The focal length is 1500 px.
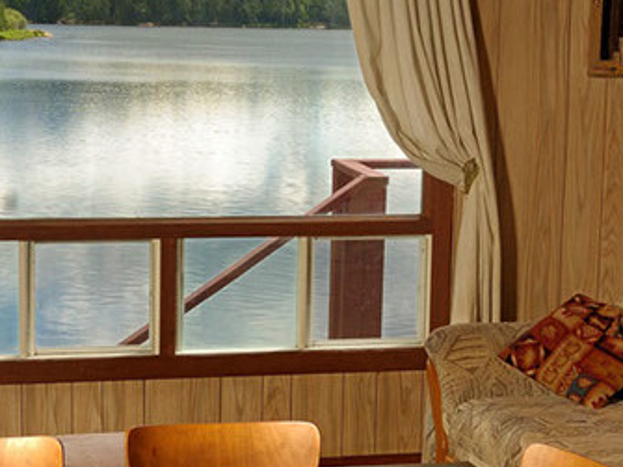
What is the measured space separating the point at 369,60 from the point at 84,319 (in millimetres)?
1426

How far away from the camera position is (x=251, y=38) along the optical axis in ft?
18.6

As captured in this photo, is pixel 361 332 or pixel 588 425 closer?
pixel 588 425

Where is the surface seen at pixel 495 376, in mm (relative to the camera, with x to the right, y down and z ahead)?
(609, 477, 5037)

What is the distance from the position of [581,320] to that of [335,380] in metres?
1.03

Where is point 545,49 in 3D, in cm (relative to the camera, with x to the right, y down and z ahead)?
(89, -70, 585)

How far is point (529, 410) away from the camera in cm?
478

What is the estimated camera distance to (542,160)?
232 inches

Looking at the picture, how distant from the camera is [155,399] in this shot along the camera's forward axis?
18.1ft

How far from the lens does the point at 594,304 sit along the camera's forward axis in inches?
205

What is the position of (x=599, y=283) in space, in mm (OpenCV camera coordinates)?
(1129, 199, 6003)

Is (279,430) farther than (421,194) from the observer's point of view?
No

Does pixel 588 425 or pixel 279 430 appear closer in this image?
pixel 279 430

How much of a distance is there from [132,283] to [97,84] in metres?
0.75

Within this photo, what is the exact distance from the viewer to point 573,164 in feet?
19.5

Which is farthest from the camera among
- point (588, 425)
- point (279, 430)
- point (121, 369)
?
point (121, 369)

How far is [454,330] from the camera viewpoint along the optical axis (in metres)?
5.22

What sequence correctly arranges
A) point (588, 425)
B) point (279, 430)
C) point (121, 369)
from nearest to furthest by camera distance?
point (279, 430) < point (588, 425) < point (121, 369)

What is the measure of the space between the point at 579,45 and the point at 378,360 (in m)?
1.44

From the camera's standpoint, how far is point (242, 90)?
5.66 m

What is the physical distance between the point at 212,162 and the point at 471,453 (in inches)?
59.6

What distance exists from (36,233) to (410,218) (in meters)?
1.44

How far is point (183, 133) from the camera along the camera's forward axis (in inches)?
220
